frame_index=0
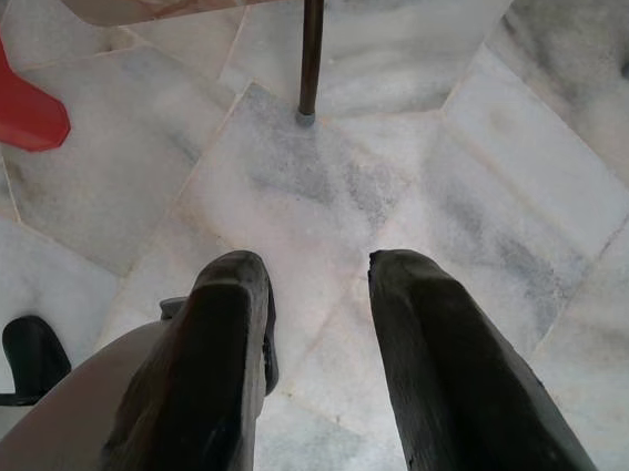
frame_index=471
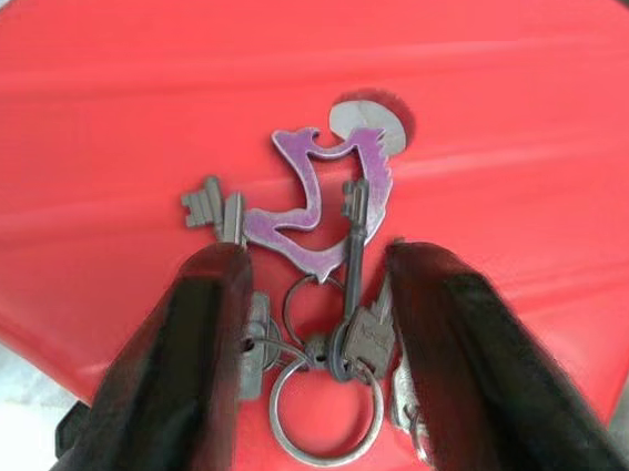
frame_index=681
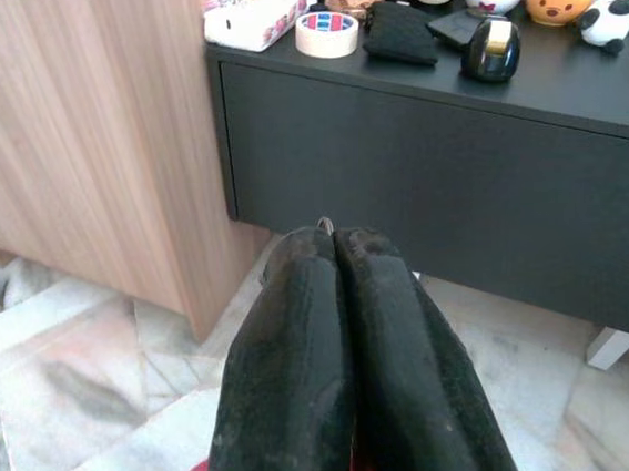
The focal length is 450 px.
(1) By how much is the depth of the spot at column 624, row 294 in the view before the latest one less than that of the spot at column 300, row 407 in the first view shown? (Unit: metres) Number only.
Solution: 0.525
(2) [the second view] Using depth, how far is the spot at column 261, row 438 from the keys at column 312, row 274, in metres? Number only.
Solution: 0.045
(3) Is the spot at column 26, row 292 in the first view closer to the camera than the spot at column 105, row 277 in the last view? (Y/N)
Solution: Y
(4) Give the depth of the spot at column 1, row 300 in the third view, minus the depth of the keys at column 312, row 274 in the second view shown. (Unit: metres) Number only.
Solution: 0.878
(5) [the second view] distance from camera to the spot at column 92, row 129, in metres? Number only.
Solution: 0.132
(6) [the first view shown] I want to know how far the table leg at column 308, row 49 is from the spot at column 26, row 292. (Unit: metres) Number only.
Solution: 0.525
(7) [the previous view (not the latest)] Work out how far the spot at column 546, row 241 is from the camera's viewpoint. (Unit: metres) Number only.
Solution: 0.141
